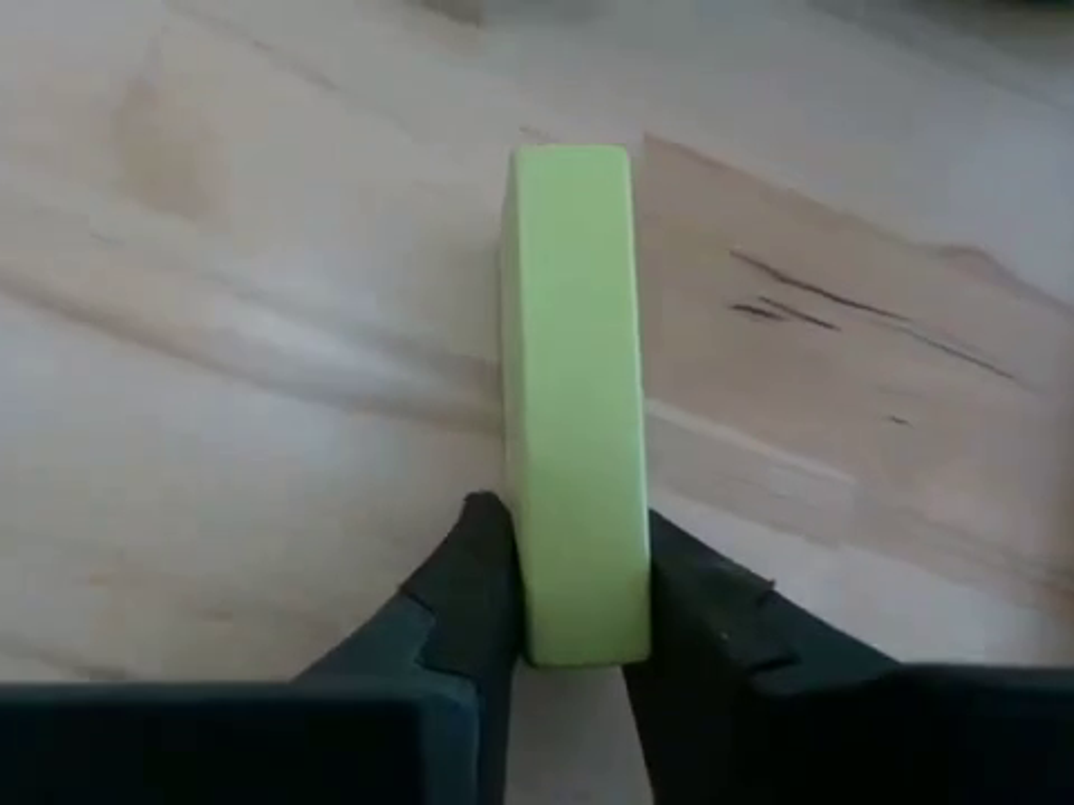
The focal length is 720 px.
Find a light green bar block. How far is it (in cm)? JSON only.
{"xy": [569, 271], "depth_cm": 8.9}
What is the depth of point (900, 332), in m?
0.116
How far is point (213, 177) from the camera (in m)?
0.113
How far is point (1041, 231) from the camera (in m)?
0.119
